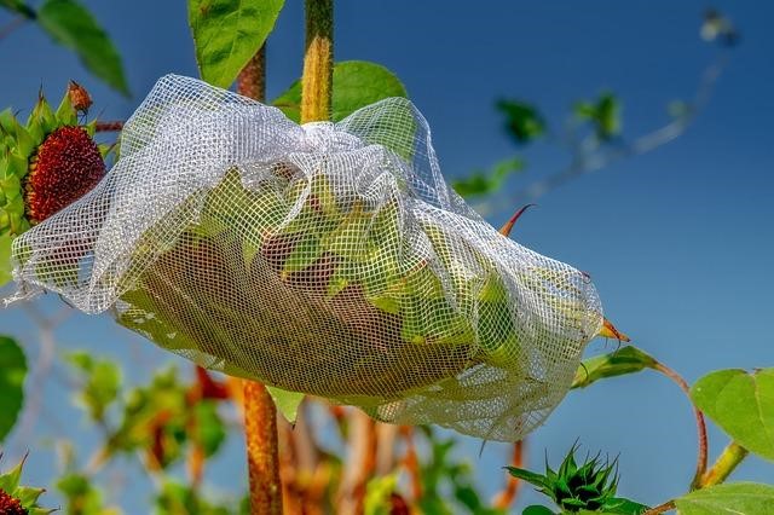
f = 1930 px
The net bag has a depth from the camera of 0.850 m.
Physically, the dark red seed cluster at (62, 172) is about 0.051 m in length.
